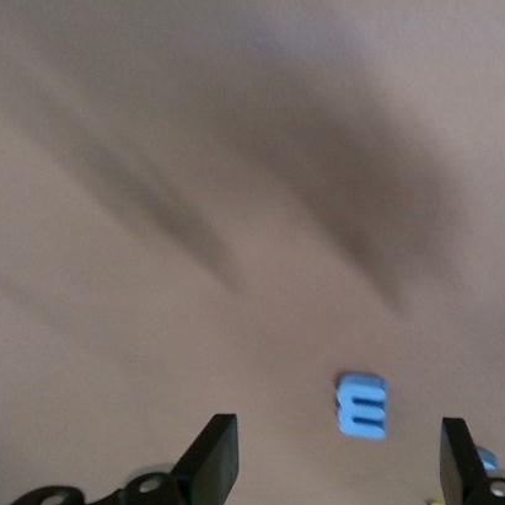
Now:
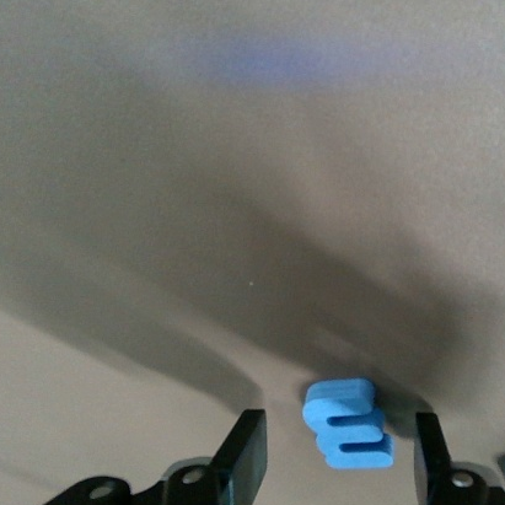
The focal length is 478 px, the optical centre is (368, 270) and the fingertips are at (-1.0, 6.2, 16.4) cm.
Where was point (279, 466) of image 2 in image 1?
[302, 424]
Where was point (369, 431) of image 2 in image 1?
[376, 413]
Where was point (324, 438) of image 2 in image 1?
[345, 410]
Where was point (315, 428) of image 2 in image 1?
[341, 402]
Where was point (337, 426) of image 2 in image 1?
[356, 404]
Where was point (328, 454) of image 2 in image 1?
[343, 422]
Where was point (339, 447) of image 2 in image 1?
[352, 419]
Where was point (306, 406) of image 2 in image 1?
[340, 386]
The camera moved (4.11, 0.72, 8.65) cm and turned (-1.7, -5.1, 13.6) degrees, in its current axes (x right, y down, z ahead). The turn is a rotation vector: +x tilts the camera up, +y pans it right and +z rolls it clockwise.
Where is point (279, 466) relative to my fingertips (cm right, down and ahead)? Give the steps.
Same point in image 1: (302, 424)
Lens distortion: small
With the camera's turn undone = (302, 424) rotated by (1.7, 5.1, -13.6) degrees = (381, 414)
Disparity in x = 381 - 279 = 102 px
Pixels from centre = 381 - 368 = 13 px
Depth = (focal length · move right - pixels from centre · move ahead) / disparity = (478 · 4.11 - 13 · 8.65) / 102 = (1964.58 - 112.45) / 102 = 1852.13 / 102 = 18.2 cm
Right of the camera = (x - centre x) · depth / focal length = (279 - 368) · 18.2 / 478 = -3.4 cm
Down from the camera = (y - centre y) · depth / focal length = (466 - 270) · 18.2 / 478 = 7.5 cm
Offset = (right, down, depth) - fingertips = (-3.4, 7.5, 18.2) - (-1.0, 6.2, 16.4) = (-2.4, 1.3, 1.8) cm
Is that point where the fingertips would close? no
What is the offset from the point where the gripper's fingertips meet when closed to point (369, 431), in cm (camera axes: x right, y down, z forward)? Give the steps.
Same point in image 1: (376, 413)
Lens distortion: small
With the camera's turn undone = (376, 413) rotated by (1.7, 5.1, -13.6) degrees = (450, 388)
Disparity in x = 450 - 369 = 81 px
Pixels from centre = 450 - 368 = 82 px
Depth = (focal length · move right - pixels from centre · move ahead) / disparity = (478 · 4.11 - 82 · 8.65) / 81 = (1964.58 - 709.3) / 81 = 1255.28 / 81 = 15.5 cm
Right of the camera = (x - centre x) · depth / focal length = (369 - 368) · 15.5 / 478 = 0.0 cm
Down from the camera = (y - centre y) · depth / focal length = (431 - 270) · 15.5 / 478 = 5.2 cm
Offset = (right, down, depth) - fingertips = (0.0, 5.2, 15.5) - (-1.0, 6.2, 16.4) = (1.0, -1.0, -0.9) cm
Is that point where the fingertips would close? maybe
